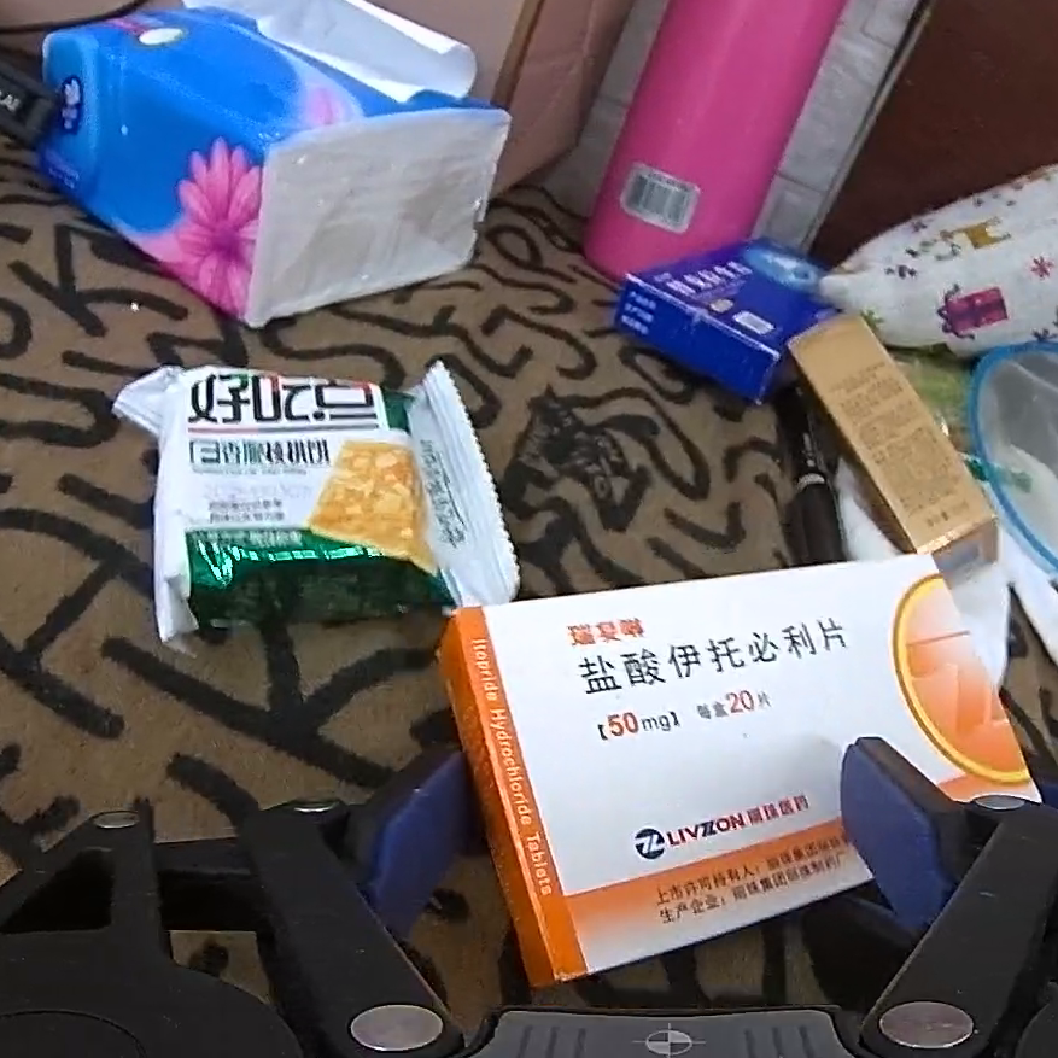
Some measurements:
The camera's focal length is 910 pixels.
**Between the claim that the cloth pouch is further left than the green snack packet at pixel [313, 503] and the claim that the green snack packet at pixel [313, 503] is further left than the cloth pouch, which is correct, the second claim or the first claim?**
The second claim

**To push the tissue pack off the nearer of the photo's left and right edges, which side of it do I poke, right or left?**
Right

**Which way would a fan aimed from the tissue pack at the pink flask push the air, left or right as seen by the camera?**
Right

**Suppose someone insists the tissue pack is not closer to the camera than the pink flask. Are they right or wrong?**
Wrong

